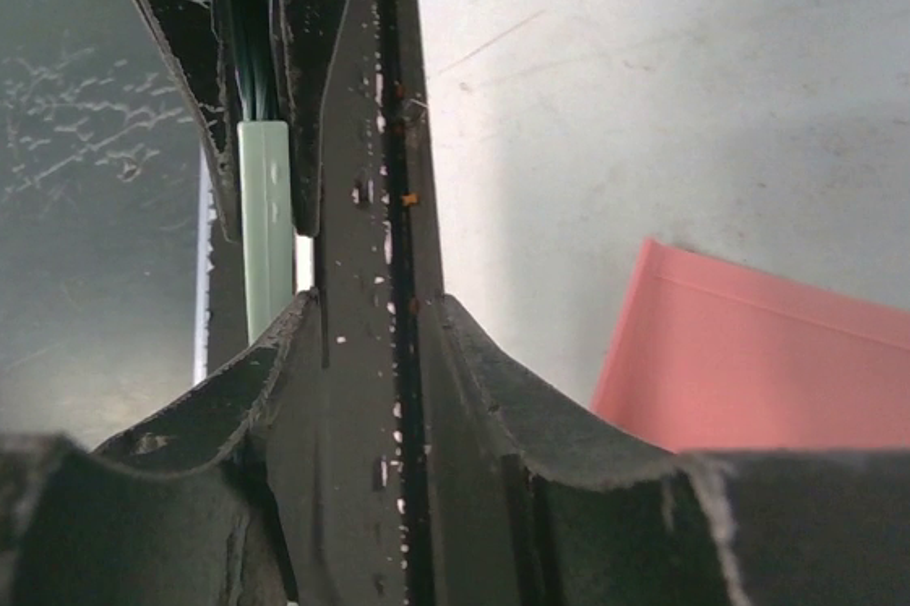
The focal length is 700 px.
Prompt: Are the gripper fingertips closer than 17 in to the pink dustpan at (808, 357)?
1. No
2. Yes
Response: 2

